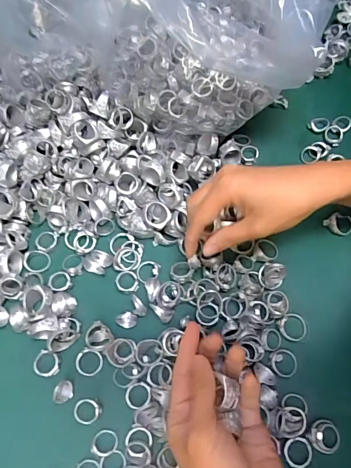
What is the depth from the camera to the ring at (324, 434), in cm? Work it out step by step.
Edges: (324, 419), (324, 454)
Physical size across the view: about 2.9 cm
Size in pixels = 454 - 419 = 35 px
Focal length: about 390 px
Depth = focal length * physical size / size in pixels = 390 * 2.9 / 35 = 32.3 cm
